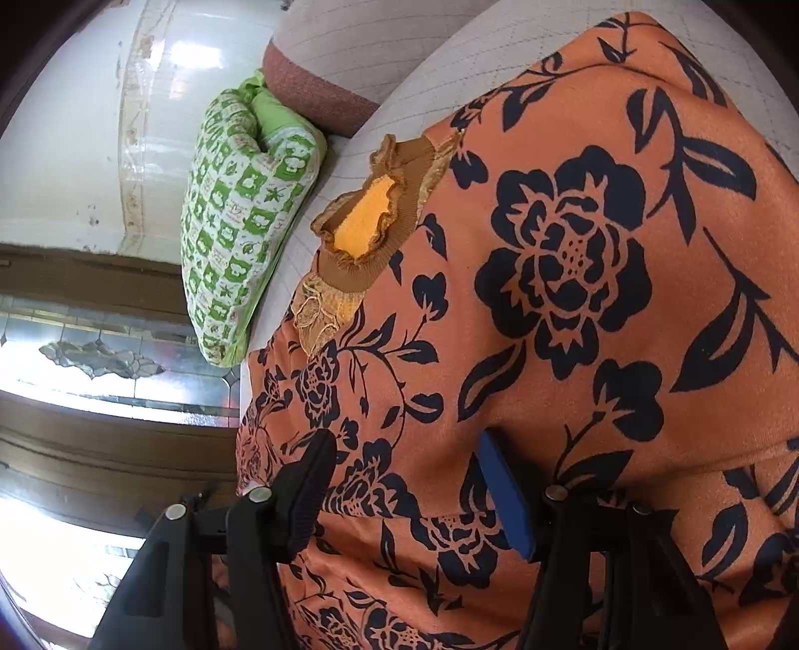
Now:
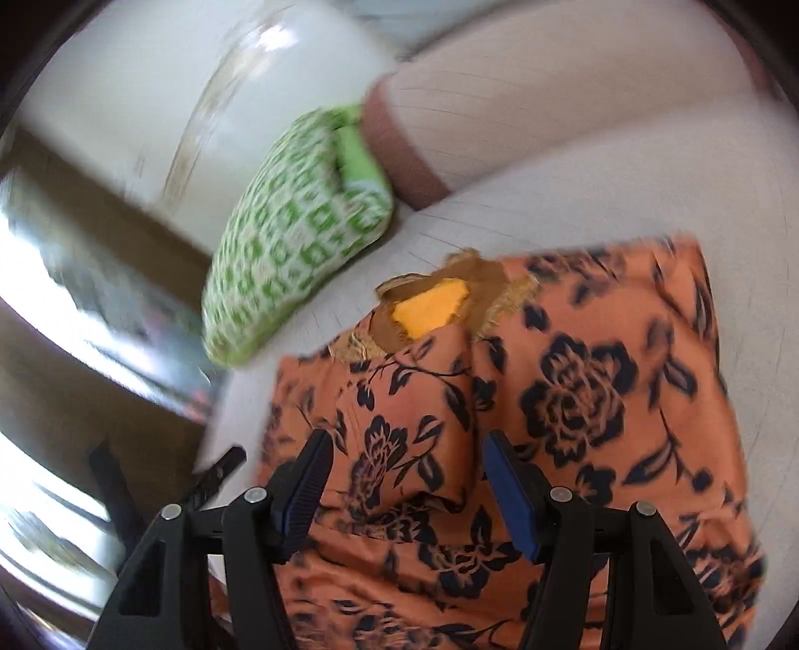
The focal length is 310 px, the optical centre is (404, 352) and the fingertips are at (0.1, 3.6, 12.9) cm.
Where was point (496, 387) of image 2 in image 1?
[445, 280]
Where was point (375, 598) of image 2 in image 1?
[369, 593]
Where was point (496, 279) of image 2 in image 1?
[421, 154]
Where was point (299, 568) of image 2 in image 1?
[307, 559]
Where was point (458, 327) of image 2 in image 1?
[394, 227]
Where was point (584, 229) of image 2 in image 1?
[516, 66]
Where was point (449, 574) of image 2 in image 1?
[449, 554]
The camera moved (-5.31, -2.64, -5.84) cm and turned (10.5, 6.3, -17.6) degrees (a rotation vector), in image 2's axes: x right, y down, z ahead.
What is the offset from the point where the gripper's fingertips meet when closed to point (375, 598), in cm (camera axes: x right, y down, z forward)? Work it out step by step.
In image 1: (369, 593)
Lens distortion: too large to triangulate
Depth ~ 16.1 cm
Right of the camera ~ -2.0 cm
Down from the camera ~ 16.8 cm
Offset = (right, down, depth) - fingertips = (-2.0, 16.8, 16.1) - (0.1, 3.6, 12.9) = (-2.1, 13.2, 3.2) cm
Between the fingers? no
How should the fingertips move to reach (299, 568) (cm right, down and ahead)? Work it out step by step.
In image 1: (307, 559)
Lens distortion: too large to triangulate
Depth ~ 21.0 cm
Right of the camera ~ -9.1 cm
Down from the camera ~ 18.8 cm
Offset = (right, down, depth) - fingertips = (-9.1, 18.8, 21.0) - (0.1, 3.6, 12.9) = (-9.2, 15.2, 8.1) cm
Between the fingers? no
